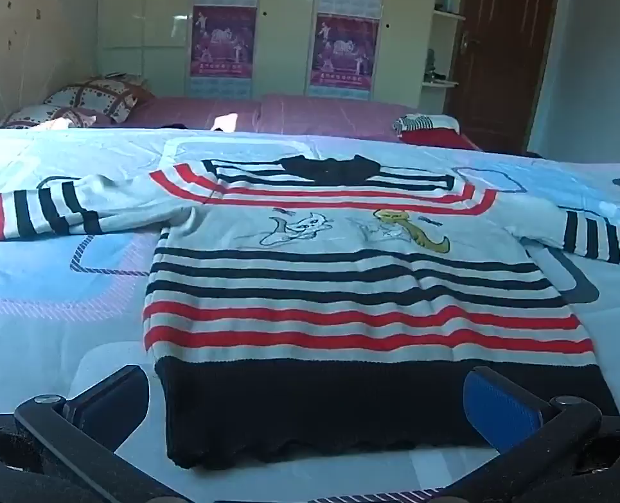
I want to know how far the small knit sweater at (353, 299) is from point (234, 158). Tell me briefly.
=> 40.7 centimetres or so.
Tell me if point (294, 494) is beyond 40 centimetres from the camera. Return a boolean.
=> false
Tell me whether point (62, 99) is closer to the camera than point (378, 163). Return a boolean.
=> false
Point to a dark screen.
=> I don't see the dark screen anywhere in the frame.
